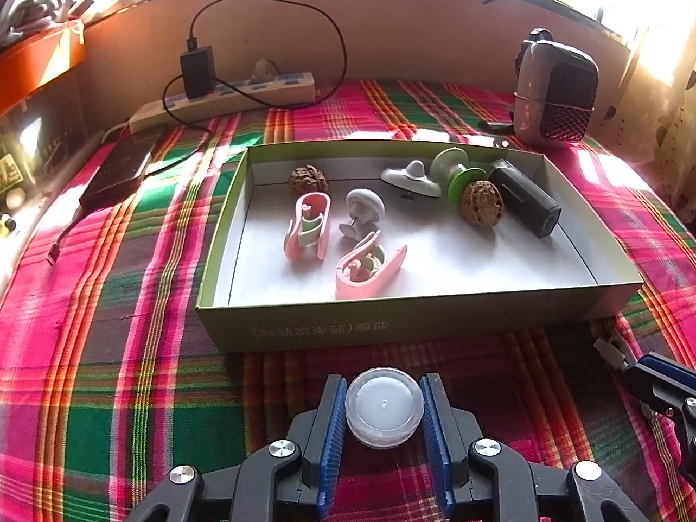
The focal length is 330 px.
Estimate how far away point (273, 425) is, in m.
0.132
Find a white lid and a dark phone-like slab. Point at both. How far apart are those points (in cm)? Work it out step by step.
White lid: pixel (385, 408), depth ≈ 10.9 cm
Dark phone-like slab: pixel (119, 172), depth ≈ 23.2 cm
Difference across the image ≈ 30.0 cm
Depth difference = 23.2 - 10.9 = 12.3 cm
Total distance = sqrt(difference across the image^2 + depth difference^2) = sqrt(30.0^2 + 12.3^2) = 32.4 cm
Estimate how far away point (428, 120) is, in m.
0.350
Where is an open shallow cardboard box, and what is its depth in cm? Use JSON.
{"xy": [404, 318], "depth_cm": 14.2}
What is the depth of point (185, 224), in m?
0.205
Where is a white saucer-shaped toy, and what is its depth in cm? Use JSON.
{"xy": [412, 178], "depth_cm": 21.3}
